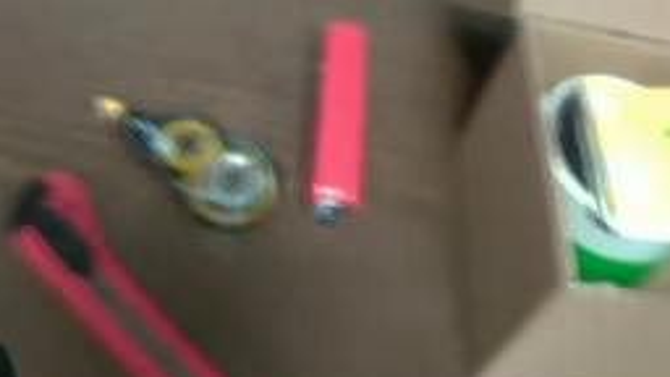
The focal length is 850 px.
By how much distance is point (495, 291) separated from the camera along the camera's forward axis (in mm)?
377

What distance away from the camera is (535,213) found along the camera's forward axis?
0.34 m

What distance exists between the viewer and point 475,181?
0.42 meters

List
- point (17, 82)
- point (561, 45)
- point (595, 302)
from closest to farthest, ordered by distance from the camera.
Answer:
point (595, 302), point (561, 45), point (17, 82)

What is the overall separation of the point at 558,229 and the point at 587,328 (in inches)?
1.84

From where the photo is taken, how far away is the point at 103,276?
1.209 feet

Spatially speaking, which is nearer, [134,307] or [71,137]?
[134,307]

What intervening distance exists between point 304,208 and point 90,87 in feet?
0.41

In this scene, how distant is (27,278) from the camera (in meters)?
0.37

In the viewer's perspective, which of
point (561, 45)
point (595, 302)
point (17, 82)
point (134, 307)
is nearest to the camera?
point (595, 302)

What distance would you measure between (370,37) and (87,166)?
17.9 centimetres

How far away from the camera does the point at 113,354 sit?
0.36 meters

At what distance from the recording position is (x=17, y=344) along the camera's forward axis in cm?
35.5

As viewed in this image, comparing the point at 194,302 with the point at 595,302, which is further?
the point at 194,302

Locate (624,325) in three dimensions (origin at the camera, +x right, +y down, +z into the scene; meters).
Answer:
(0.114, 0.054, 0.335)

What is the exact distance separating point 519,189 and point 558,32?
3.29 inches

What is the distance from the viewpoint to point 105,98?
1.408 feet

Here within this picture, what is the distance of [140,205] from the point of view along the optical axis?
0.40m

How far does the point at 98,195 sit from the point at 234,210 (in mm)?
62

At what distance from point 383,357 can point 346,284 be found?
0.124 ft

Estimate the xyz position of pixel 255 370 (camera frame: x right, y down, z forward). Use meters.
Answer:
(-0.032, 0.075, 0.370)

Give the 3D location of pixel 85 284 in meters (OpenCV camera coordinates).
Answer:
(-0.102, 0.038, 0.365)

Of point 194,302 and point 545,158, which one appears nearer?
point 545,158
